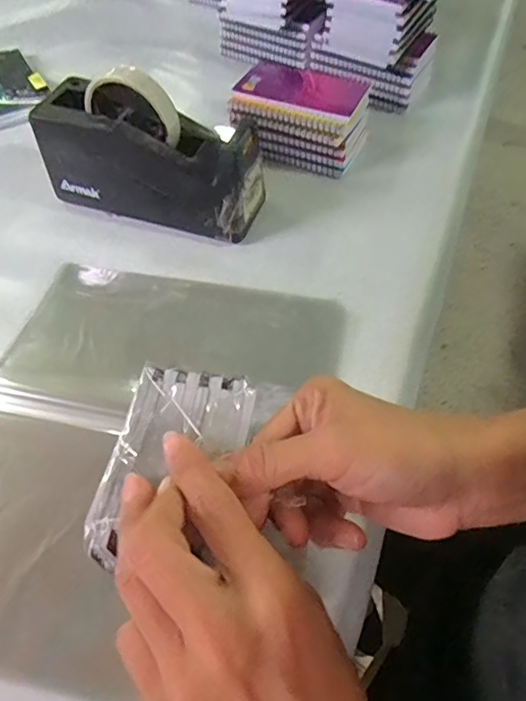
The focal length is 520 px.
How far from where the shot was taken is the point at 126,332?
1.411ft

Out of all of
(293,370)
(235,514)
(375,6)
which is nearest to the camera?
(235,514)

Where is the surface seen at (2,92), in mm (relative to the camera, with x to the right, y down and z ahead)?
(-311, -306, 637)

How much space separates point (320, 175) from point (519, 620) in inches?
17.81

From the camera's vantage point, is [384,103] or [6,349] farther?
[384,103]

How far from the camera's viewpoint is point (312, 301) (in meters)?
0.461

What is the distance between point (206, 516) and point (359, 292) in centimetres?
32.2

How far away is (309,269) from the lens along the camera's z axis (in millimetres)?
486

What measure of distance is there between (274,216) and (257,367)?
0.598 feet

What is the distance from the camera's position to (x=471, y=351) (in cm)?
144.3

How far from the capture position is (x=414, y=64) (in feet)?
2.000

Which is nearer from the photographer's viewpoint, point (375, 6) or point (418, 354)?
point (418, 354)

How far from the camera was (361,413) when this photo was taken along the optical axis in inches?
8.55

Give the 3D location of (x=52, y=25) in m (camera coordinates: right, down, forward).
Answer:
(-0.308, -0.474, 0.789)

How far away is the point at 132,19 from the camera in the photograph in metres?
0.790

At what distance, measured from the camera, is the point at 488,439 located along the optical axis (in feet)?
0.697

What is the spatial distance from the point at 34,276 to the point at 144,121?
0.168 metres

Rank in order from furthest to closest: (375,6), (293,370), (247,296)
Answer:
(375,6) → (247,296) → (293,370)

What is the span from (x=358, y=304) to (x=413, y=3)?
1.151 ft

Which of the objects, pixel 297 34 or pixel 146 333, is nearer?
pixel 146 333

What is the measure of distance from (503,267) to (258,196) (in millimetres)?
1336

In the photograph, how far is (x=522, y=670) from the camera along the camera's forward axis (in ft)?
1.105

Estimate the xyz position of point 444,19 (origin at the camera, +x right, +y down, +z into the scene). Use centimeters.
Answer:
(27.7, -50.1, 82.4)
